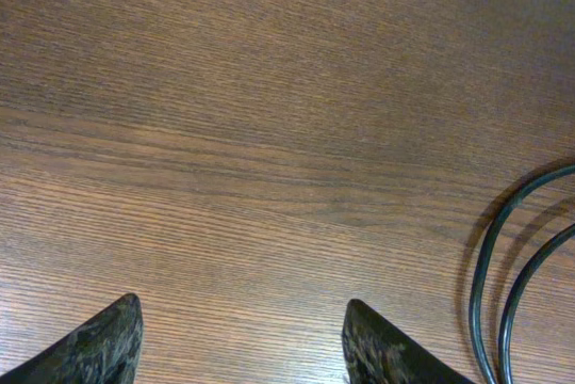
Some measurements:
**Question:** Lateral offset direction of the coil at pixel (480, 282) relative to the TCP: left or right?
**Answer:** Right.

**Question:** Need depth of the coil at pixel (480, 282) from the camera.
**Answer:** Approx. 20.4 cm.

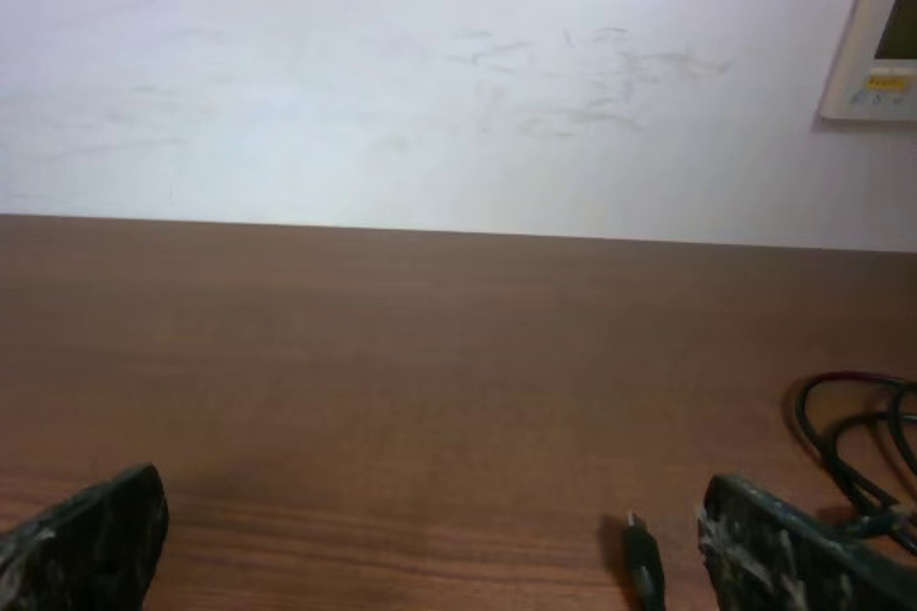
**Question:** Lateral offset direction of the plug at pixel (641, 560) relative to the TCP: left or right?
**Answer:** Right.

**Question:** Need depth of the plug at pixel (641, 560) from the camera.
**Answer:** Approx. 25.7 cm.

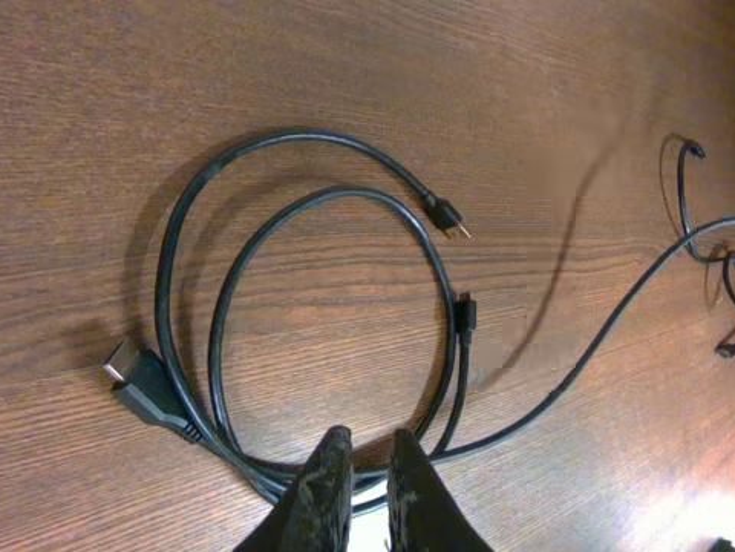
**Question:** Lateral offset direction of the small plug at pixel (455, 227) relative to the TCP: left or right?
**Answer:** Right.

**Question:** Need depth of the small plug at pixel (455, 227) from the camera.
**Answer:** Approx. 32.0 cm.

